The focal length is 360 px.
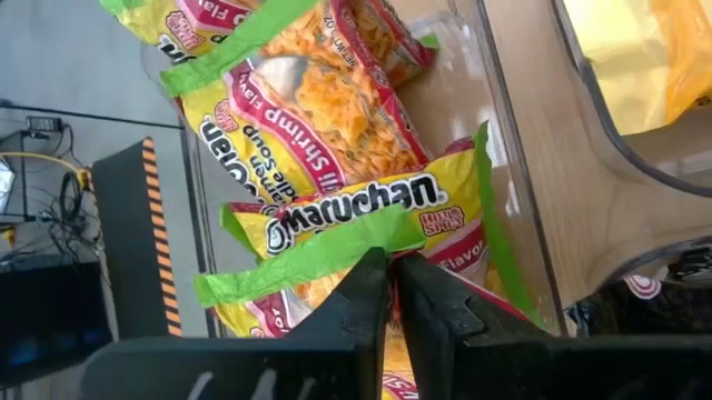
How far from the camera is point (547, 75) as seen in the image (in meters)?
0.193

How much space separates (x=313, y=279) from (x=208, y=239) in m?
1.537

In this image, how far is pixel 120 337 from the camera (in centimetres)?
181.2

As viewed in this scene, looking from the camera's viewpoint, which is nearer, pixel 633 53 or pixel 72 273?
pixel 633 53

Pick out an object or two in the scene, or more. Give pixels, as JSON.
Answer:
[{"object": "pink-green packets", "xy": [346, 217]}]

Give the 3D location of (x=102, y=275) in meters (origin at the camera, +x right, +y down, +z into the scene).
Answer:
(-1.368, 0.385, 1.905)

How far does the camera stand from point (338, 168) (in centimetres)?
16.8

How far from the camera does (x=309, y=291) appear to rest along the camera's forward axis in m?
0.126

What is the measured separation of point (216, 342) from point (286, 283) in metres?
0.099

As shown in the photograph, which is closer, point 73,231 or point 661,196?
point 661,196

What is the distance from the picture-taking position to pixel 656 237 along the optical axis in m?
0.170

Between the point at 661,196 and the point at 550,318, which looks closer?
the point at 661,196

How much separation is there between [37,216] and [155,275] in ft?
3.696

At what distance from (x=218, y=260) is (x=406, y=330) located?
152.9 cm

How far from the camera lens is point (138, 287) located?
1749 mm

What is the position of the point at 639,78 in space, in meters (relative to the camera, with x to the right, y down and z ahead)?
(0.071, -0.032, 0.090)

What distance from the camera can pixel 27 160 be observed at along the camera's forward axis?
7.319 feet

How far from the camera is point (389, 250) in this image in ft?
0.339
